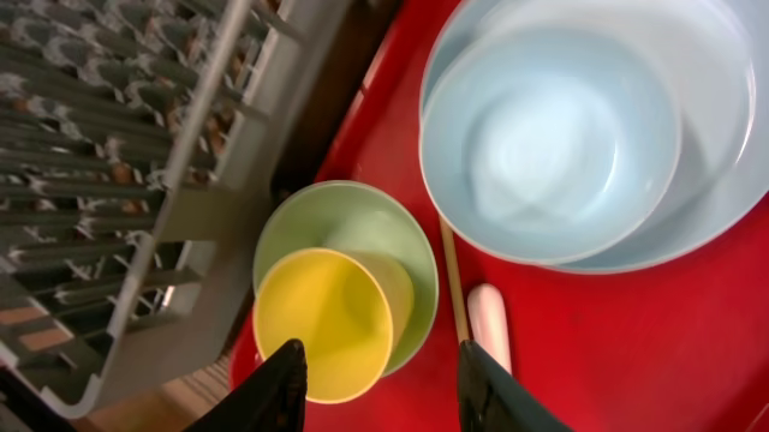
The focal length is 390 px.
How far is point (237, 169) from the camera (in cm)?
23.9
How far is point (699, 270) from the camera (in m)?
0.211
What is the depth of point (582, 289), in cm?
22.9
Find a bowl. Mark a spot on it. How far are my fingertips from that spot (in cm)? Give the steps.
Where the fingertips would meet: at (380, 358), depth ≈ 9.5 cm
Bowl: at (550, 139), depth ≈ 23.1 cm
Forward = object depth - fingertip depth = 23.1 - 9.5 = 13.6 cm
Right of the fingertips ≈ 10.1 cm
Down from the fingertips ≈ -8.0 cm
Distance = √(forward² + right² + down²) = √(13.6² + 10.1² + (-8.0)²) = 18.7 cm
